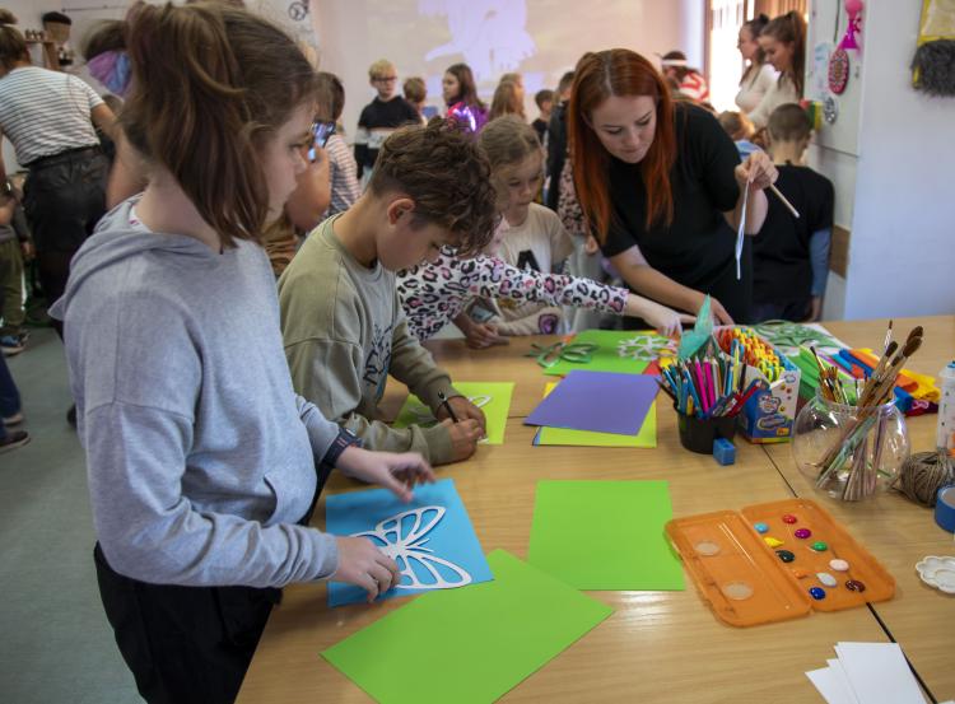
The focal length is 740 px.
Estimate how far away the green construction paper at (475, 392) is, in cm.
140.5
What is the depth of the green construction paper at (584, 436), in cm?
124.7
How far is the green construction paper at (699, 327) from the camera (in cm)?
131.1
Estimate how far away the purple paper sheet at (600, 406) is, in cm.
136.0
